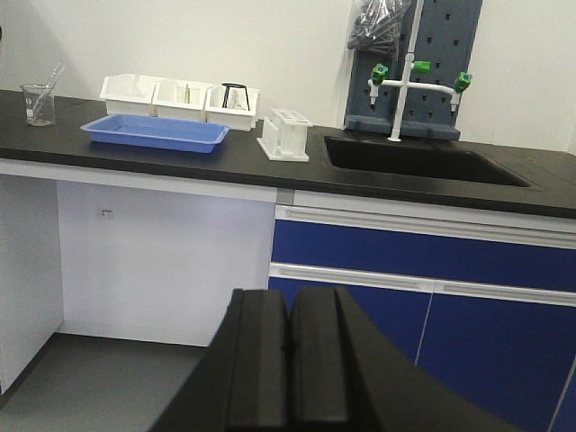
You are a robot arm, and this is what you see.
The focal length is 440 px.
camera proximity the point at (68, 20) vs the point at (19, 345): The point at (19, 345).
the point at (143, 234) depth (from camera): 5 feet.
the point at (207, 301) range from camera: 5 feet.
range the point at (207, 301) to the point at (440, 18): 4 feet.
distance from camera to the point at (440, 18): 5 feet.
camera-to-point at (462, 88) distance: 4 feet.
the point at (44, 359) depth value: 5 feet.
